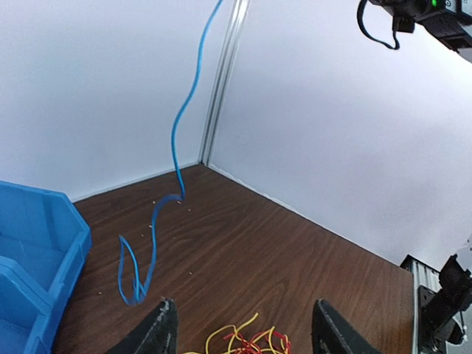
Aligning the TCP with the blue bin at (45, 234) requires a shift to the left.
